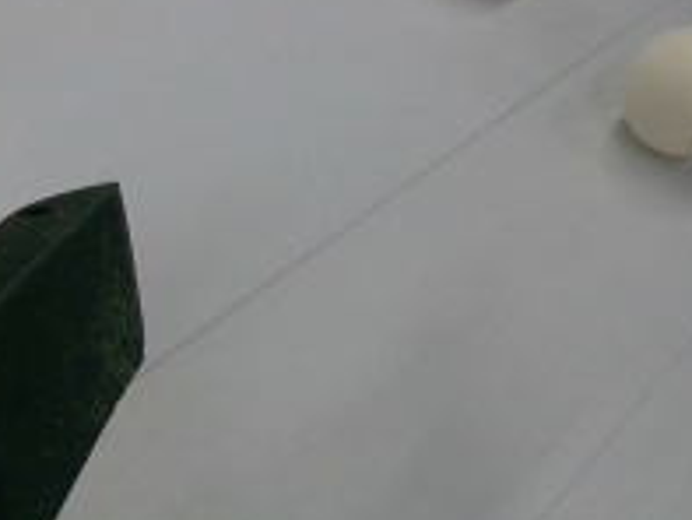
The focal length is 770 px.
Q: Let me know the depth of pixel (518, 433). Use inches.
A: Looks like 7.1 inches.
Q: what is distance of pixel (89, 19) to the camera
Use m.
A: Estimated at 0.269 metres.
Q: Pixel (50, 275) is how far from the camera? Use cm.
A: That's 8.0 centimetres.
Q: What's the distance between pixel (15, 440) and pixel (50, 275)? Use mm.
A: Approximately 17 millimetres.
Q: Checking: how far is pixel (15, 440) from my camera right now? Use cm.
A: It's about 7.4 centimetres away.
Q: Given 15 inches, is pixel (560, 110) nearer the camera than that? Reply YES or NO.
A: YES
